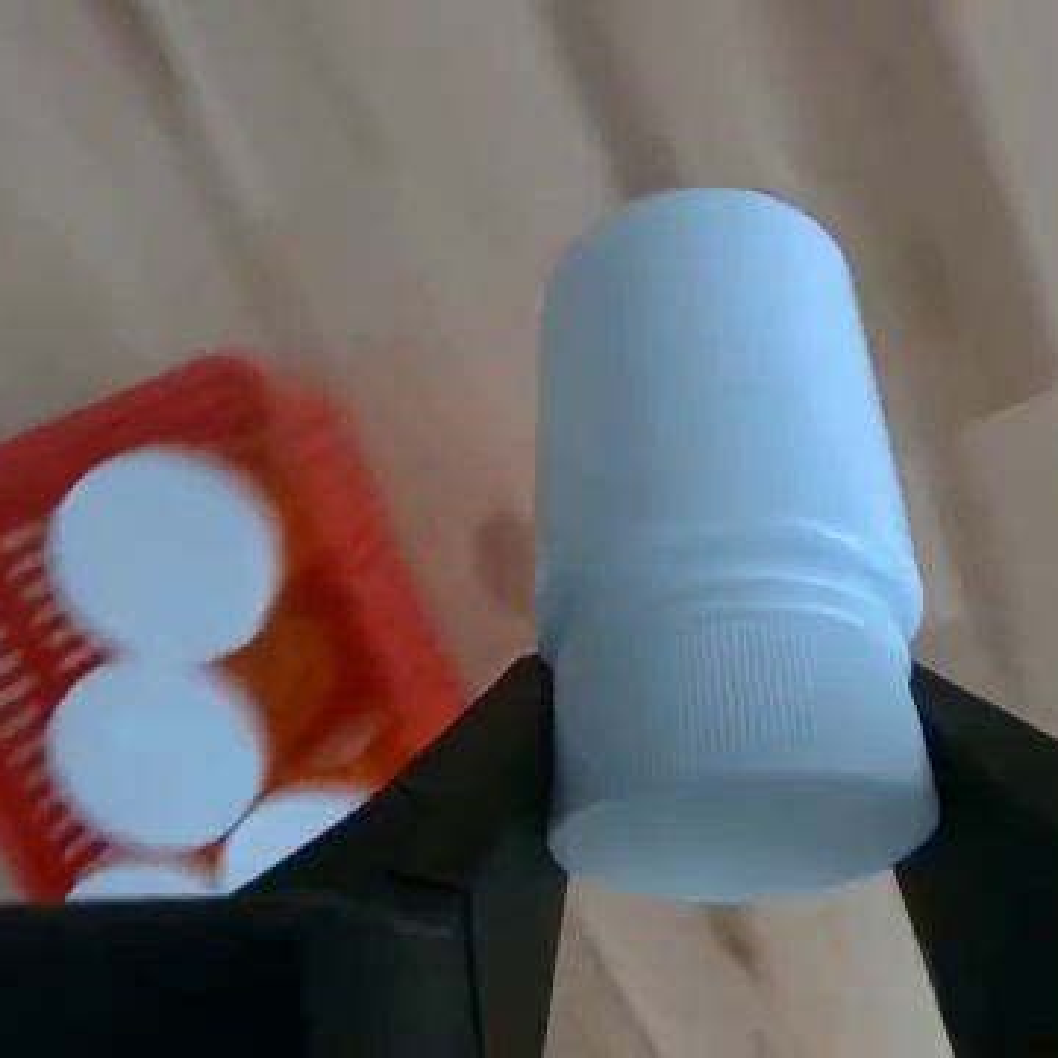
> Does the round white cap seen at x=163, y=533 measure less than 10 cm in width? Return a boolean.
True
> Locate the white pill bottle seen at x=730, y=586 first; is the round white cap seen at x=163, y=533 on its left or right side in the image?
Left
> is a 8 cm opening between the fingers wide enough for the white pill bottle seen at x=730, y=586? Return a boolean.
True
